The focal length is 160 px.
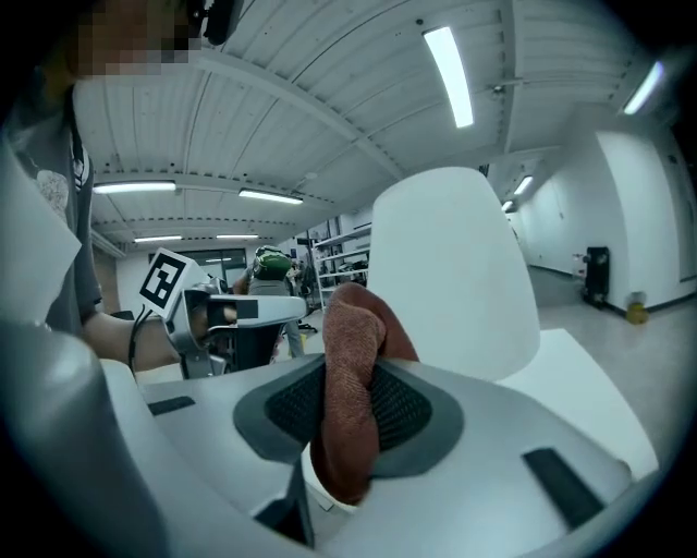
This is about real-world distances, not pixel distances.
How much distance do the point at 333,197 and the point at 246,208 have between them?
2169 millimetres

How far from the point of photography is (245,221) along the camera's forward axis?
4075mm

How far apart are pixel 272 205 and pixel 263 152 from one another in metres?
1.85

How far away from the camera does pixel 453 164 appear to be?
7.828 ft

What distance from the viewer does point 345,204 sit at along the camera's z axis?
13.228ft

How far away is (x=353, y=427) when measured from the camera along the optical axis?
76mm

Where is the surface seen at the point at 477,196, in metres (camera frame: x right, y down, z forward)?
(0.111, -0.068, 0.114)

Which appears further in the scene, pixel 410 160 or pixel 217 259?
pixel 217 259

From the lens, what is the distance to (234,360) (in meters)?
0.15

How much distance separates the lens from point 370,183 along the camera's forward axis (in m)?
3.40

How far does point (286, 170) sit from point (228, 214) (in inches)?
86.36

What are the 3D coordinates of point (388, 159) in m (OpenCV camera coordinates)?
(0.654, -1.982, 2.454)

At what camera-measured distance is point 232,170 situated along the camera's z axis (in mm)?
2061

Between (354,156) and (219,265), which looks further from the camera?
(219,265)

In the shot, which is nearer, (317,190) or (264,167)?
(264,167)

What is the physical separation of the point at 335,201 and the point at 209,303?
4.41 metres

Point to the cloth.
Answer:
(351, 381)

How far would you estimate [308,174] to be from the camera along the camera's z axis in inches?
90.83
